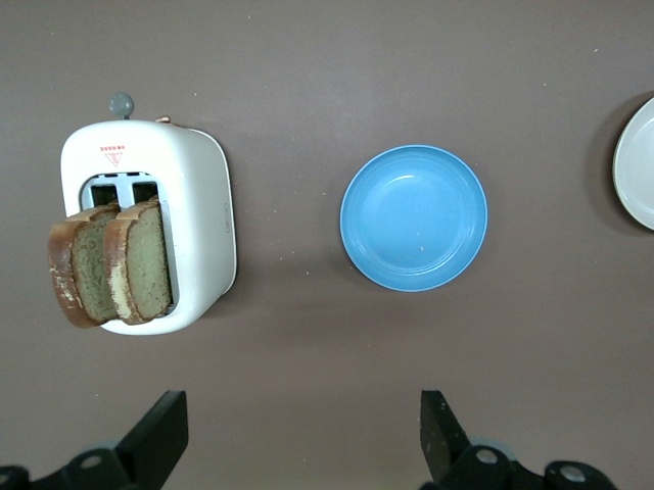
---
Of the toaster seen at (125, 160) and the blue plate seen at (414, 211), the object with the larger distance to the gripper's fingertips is the blue plate.
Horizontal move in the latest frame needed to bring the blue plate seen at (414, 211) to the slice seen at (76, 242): left.
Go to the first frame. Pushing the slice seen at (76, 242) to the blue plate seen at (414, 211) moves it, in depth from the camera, farther
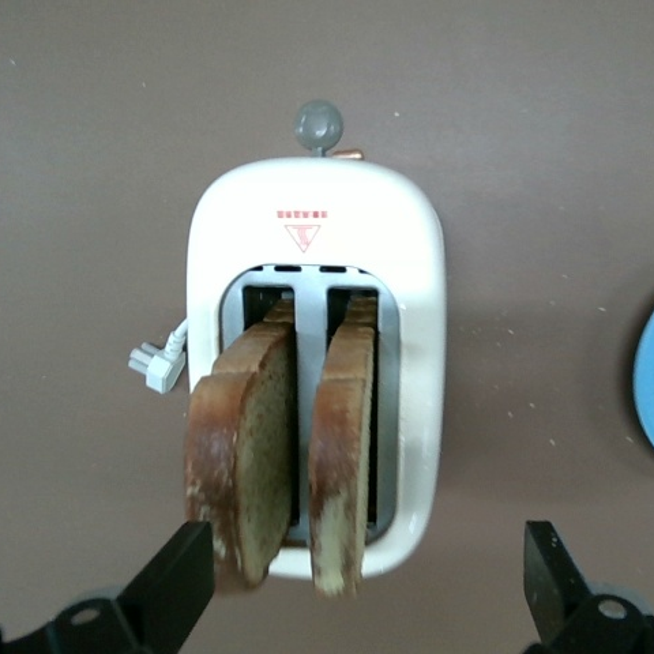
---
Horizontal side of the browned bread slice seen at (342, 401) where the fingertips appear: right
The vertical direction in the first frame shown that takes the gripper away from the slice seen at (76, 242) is down.
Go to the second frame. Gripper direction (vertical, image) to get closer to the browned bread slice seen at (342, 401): up.
